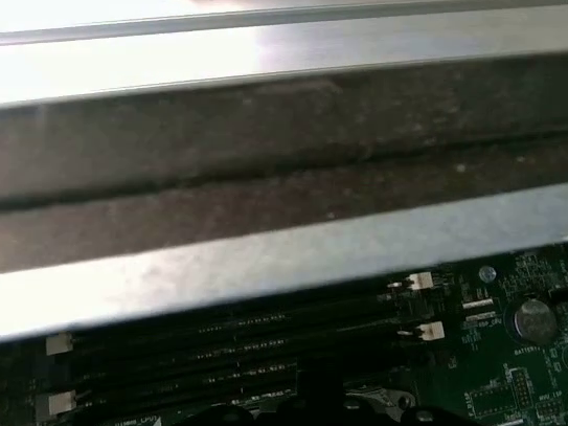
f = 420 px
Of the spot at (143,385) and the spot at (331,96), the one nearer the lens is the spot at (331,96).
Relative to the camera, the spot at (155,403) sits at a depth of 166 mm.
The estimated depth of the spot at (424,275) from the camera is 172 mm.
The estimated depth of the spot at (17,366) from the camera is 166 mm.
Looking at the spot at (176,50) and the spot at (62,227), what sits nearer the lens is the spot at (62,227).
